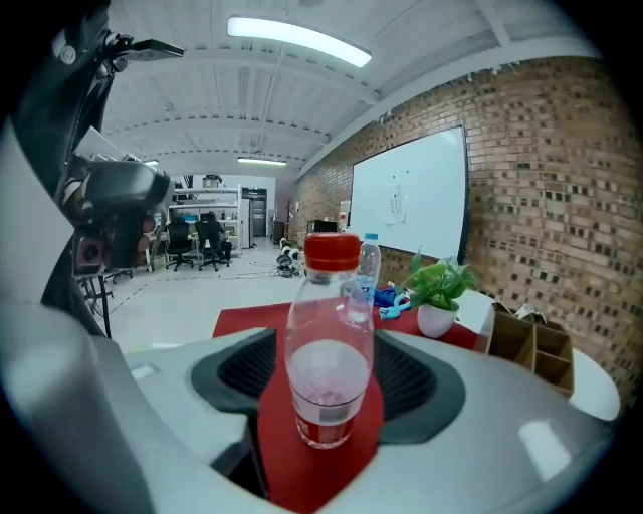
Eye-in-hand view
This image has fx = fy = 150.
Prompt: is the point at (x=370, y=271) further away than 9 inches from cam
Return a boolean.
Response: true

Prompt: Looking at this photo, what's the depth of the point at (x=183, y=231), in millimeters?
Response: 2711 millimeters

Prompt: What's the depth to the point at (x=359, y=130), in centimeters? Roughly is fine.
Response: 188 centimeters

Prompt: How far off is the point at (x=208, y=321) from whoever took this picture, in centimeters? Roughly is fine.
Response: 131 centimeters

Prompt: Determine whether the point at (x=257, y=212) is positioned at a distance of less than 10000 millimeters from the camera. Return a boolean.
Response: true

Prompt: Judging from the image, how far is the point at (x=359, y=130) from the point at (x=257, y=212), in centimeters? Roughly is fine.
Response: 467 centimeters

